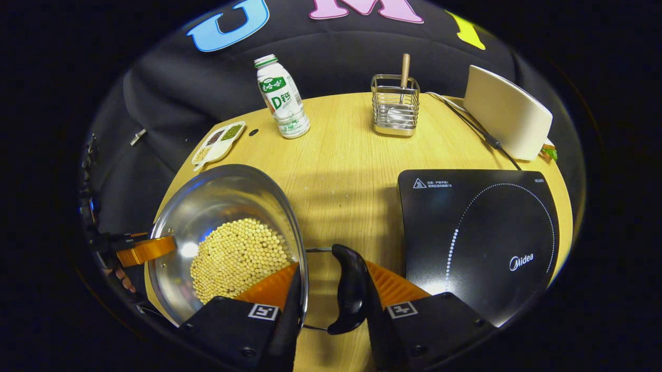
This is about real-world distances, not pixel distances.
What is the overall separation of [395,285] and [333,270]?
0.099 m

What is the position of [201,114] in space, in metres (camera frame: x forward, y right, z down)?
(0.503, -0.545, -0.351)

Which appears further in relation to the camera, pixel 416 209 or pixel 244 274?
pixel 244 274

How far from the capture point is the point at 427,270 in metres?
0.105

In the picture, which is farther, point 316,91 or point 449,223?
point 316,91

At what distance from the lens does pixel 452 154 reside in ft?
0.757

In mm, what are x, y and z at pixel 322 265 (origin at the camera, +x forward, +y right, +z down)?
(178, -9, 105)

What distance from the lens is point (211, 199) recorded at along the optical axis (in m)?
0.208

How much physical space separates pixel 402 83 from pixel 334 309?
1.323ft

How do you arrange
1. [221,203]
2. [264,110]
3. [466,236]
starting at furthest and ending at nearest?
[264,110] → [221,203] → [466,236]

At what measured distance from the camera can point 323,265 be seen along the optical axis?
177mm

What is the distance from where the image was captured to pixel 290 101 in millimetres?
269

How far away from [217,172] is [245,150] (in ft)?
0.640

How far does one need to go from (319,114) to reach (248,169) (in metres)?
0.286

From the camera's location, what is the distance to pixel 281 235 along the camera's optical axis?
0.622ft

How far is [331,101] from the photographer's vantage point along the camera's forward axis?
42.4 centimetres

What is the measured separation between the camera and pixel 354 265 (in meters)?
0.113
